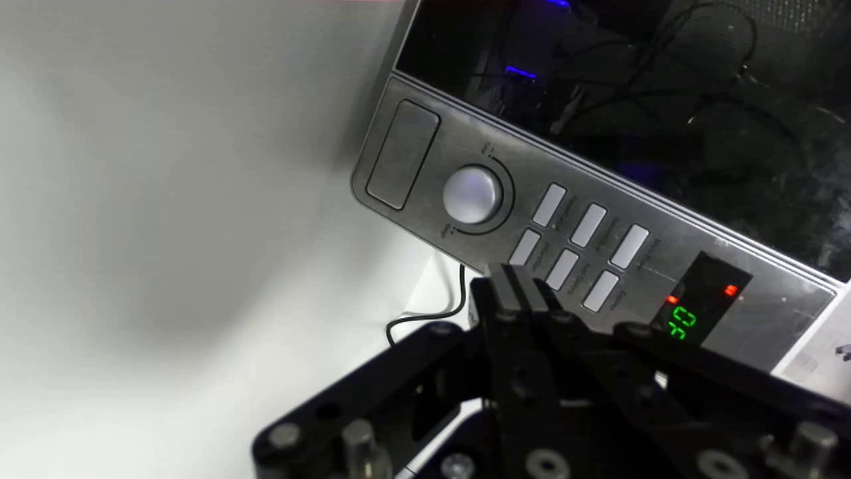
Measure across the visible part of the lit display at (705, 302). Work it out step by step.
True span ≈ 2.4 cm
Opposite edges: (679, 284), (723, 315)
Apparent span = √((723 - 679)² + (315 - 284)²) = 54 px
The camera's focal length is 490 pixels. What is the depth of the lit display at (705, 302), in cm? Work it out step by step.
Depth = focal length · true span / apparent span = 490 · 2.4 / 54 = 21.8 cm
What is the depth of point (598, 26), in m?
0.228
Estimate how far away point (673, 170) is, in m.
0.226
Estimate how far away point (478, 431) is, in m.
0.093
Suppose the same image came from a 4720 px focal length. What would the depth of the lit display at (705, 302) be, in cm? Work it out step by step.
Depth = focal length · true span / apparent span = 4720 · 2.4 / 54 = 209.8 cm
